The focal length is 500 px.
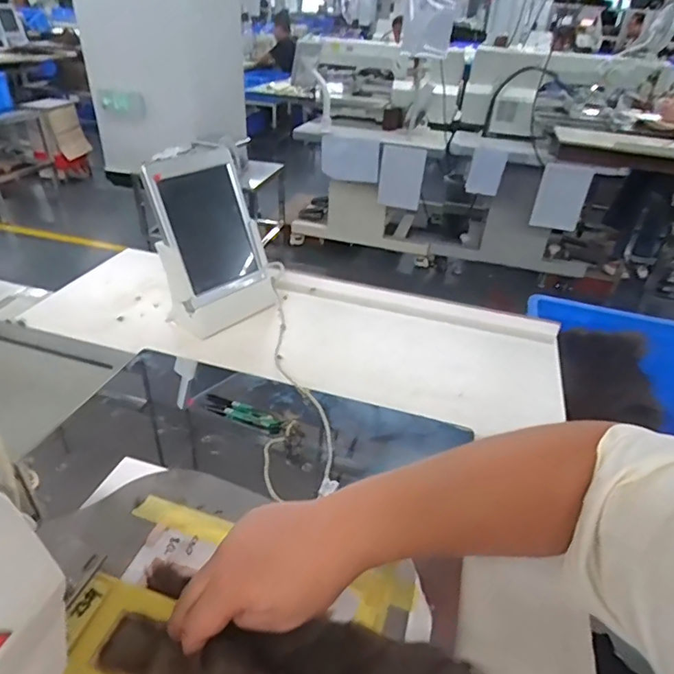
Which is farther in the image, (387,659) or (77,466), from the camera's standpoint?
(77,466)

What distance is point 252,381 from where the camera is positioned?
641mm

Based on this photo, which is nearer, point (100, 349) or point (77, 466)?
point (77, 466)

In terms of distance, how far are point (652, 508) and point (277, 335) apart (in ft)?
1.799

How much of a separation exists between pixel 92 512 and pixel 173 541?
87mm

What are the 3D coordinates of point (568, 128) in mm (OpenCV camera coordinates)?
(1021, -921, 2183)

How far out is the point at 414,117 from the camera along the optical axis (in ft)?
8.257

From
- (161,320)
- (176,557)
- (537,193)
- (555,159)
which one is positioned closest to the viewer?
(176,557)

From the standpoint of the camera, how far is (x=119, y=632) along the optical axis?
370 millimetres

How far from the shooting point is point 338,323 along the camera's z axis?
0.814m

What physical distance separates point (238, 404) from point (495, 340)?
0.426 m

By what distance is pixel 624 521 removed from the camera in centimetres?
32.6

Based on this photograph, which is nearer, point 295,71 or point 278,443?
point 278,443

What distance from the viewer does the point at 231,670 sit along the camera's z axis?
1.095ft

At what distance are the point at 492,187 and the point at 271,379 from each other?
82.11 inches

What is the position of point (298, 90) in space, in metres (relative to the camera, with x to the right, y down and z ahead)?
(-0.199, -1.260, 2.536)

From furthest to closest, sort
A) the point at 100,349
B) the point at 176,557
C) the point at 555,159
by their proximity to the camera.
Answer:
the point at 555,159, the point at 100,349, the point at 176,557

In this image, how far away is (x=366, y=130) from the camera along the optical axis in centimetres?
262.6

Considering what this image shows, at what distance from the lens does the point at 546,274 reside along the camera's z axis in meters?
2.684

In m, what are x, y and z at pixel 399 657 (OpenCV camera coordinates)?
(0.047, 0.242, 0.374)

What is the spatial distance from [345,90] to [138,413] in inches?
97.28

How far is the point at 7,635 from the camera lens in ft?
0.673

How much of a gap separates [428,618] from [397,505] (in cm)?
10.4
